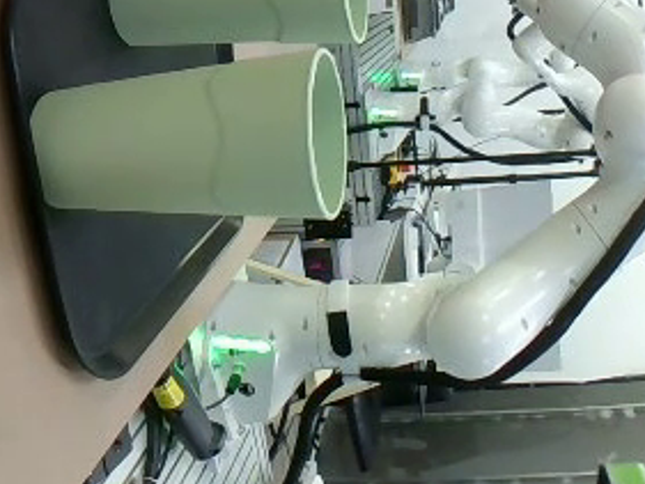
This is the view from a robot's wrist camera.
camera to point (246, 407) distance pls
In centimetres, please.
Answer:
Point (246, 407) sits about 109.0 cm away.
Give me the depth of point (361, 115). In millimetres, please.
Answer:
Somewhere near 2593 mm.
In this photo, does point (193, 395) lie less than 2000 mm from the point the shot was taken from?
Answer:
yep
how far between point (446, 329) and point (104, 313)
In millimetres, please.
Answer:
Around 553 mm, point to point.
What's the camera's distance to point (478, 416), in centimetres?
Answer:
497.9 cm.
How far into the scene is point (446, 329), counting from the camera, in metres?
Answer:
0.975 m, roughly.
